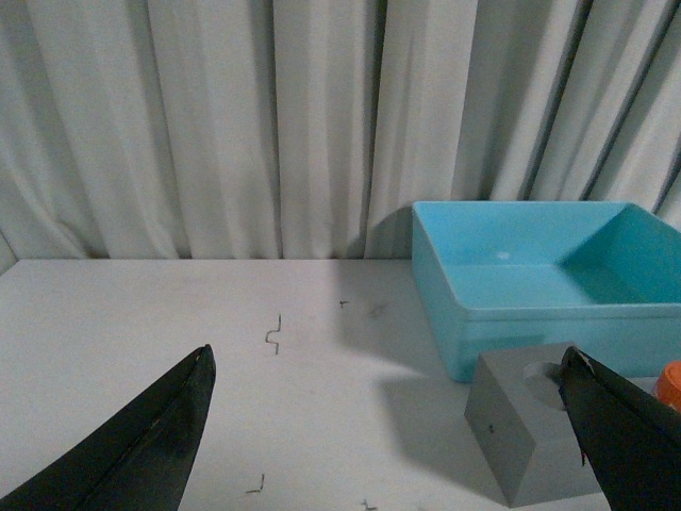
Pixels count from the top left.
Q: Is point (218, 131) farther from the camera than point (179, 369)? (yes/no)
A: yes
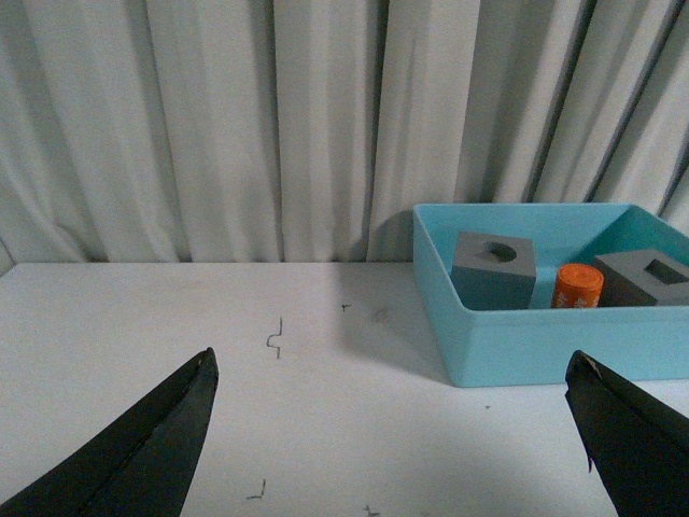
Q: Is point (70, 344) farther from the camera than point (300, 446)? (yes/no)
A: yes
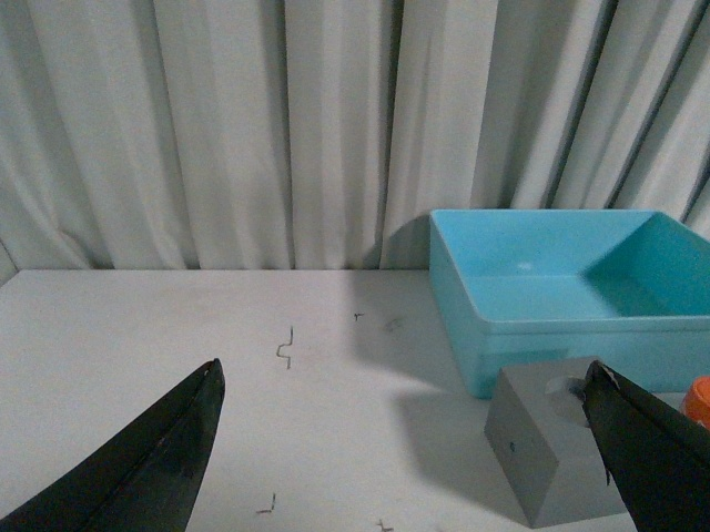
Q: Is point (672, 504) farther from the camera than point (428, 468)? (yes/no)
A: no
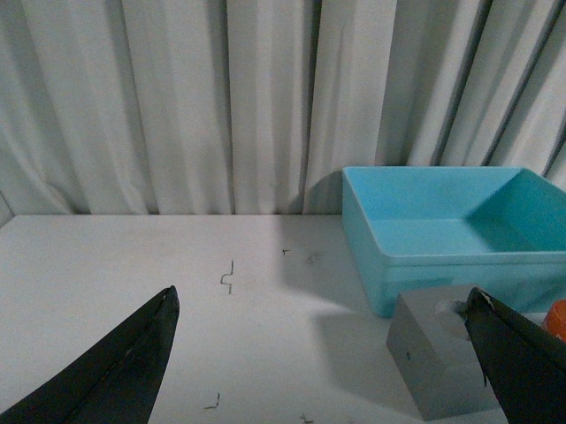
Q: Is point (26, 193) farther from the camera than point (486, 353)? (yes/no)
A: yes
